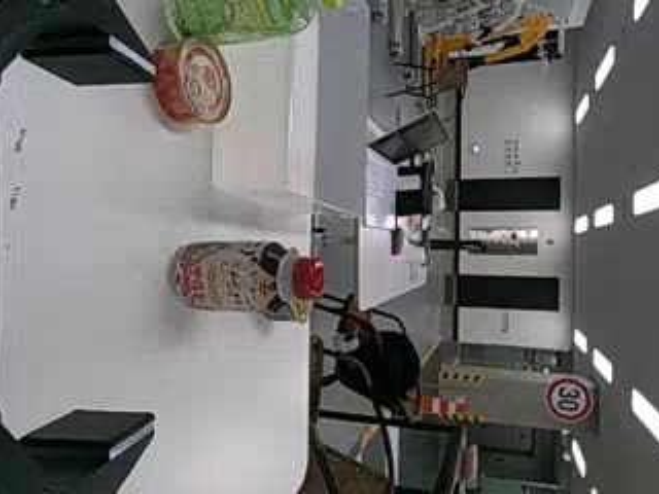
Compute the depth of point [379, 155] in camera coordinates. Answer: Approx. 1443 mm.
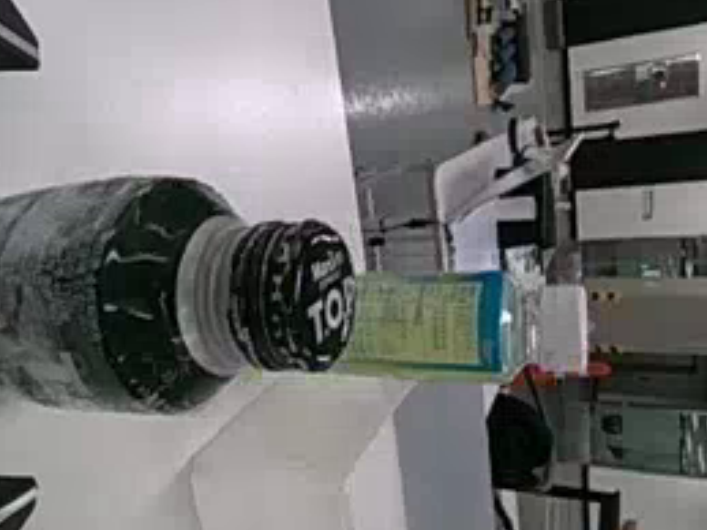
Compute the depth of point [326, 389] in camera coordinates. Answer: Approx. 340 mm.
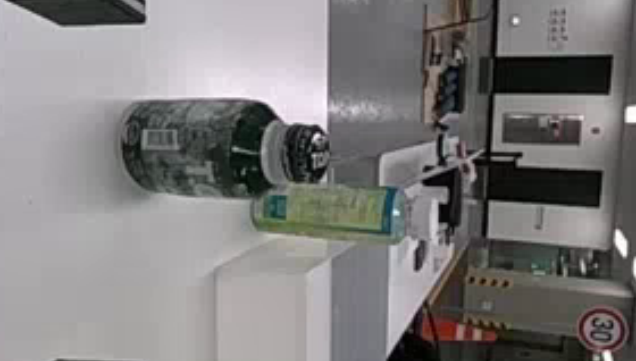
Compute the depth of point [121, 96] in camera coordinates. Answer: Approx. 346 mm.
